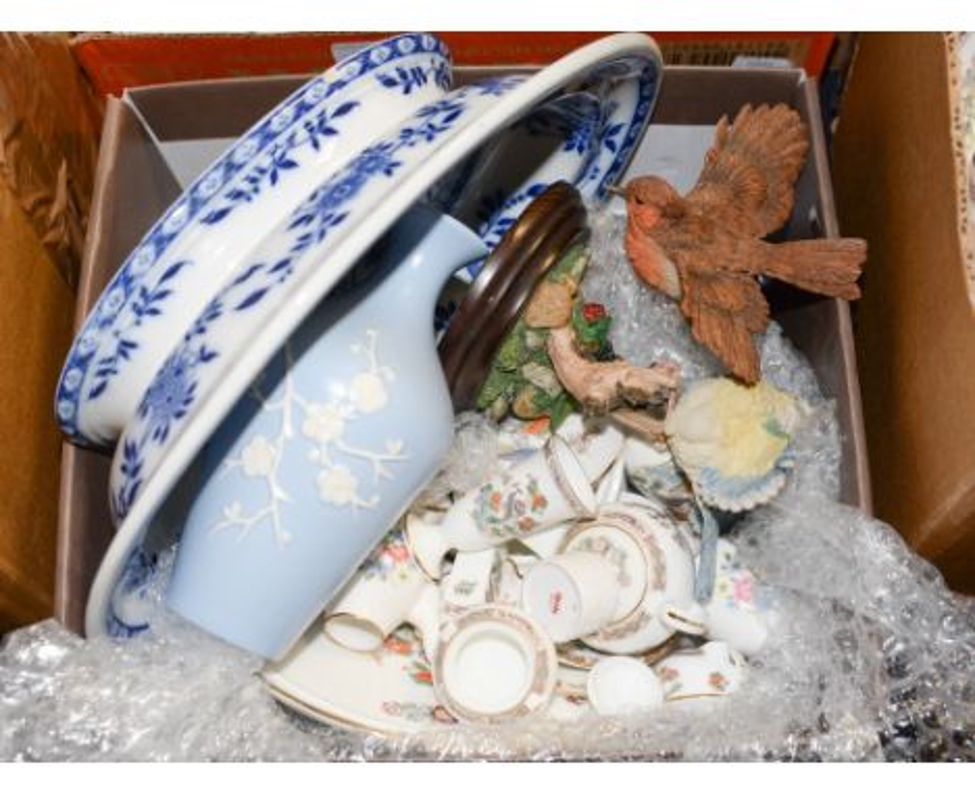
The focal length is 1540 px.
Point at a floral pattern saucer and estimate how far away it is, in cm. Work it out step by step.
Position in the image: (378, 684)
Opposite edges: (261, 676), (586, 705)
Apparent span = √((586 - 261)² + (705 - 676)²) = 326 px
Real span ≈ 17.4 cm
Distance from the camera = focal length × real span / apparent span = 1540 × 17.4 / 326 = 82.2 cm
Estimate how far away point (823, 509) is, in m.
0.832
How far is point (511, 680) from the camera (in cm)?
81.4
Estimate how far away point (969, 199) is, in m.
0.807
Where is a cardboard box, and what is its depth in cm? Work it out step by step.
Position in the image: (251, 98)
Opposite edges: (88, 267), (832, 211)
Apparent span = √((832 - 88)² + (267 - 211)²) = 746 px
Real span ≈ 45.2 cm
Distance from the camera = focal length × real span / apparent span = 1540 × 45.2 / 746 = 93.3 cm
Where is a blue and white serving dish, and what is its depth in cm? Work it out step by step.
Position in the image: (311, 280)
Opposite edges: (86, 626), (623, 34)
Apparent span = √((623 - 86)² + (626 - 34)²) = 799 px
Real span ≈ 34.9 cm
Distance from the camera = focal length × real span / apparent span = 1540 × 34.9 / 799 = 67.3 cm
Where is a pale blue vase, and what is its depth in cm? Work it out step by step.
Position in the image: (326, 449)
Opposite edges: (221, 636), (451, 219)
Apparent span = √((451 - 221)² + (636 - 219)²) = 476 px
Real span ≈ 22.2 cm
Distance from the camera = focal length × real span / apparent span = 1540 × 22.2 / 476 = 71.8 cm
